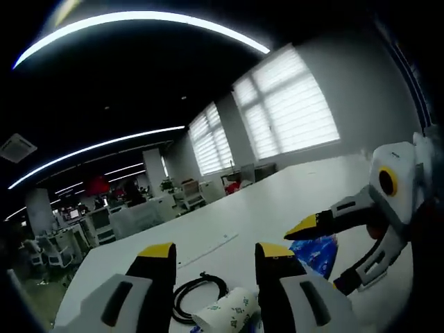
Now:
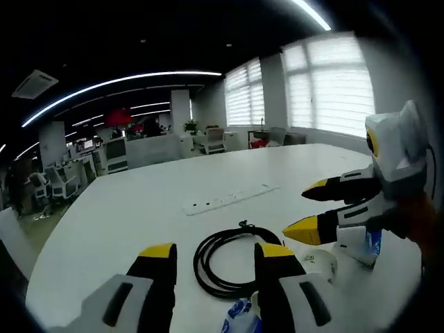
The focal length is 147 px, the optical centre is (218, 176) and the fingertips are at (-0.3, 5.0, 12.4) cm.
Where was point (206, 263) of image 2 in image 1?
[177, 306]
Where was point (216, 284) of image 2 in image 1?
[185, 317]
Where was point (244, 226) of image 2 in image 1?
[203, 276]
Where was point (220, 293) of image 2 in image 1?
[187, 321]
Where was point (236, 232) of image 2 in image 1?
[198, 280]
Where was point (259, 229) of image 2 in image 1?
[213, 277]
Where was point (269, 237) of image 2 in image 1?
[222, 285]
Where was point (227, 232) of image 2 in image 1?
[192, 282]
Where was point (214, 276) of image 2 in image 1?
[183, 313]
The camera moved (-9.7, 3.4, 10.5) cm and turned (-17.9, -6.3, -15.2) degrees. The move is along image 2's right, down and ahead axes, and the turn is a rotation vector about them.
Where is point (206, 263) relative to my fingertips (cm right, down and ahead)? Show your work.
In image 1: (177, 306)
Lens distortion: too large to triangulate
Estimated depth ≈ 18.8 cm
Right of the camera ≈ -1.7 cm
Down from the camera ≈ 12.7 cm
From the fingertips = (right, down, depth) - fingertips = (-1.7, 12.7, 18.8) - (-0.3, 5.0, 12.4) = (-1.4, 7.7, 6.4) cm
If I closed now, would that point be between the fingertips? no
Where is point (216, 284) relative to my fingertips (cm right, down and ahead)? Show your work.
In image 1: (185, 317)
Lens distortion: too large to triangulate
Estimated depth ≈ 15.5 cm
Right of the camera ≈ -0.3 cm
Down from the camera ≈ 14.0 cm
From the fingertips = (right, down, depth) - fingertips = (-0.3, 14.0, 15.5) - (-0.3, 5.0, 12.4) = (0.0, 9.0, 3.1) cm
If I closed now, would that point be between the fingertips? no
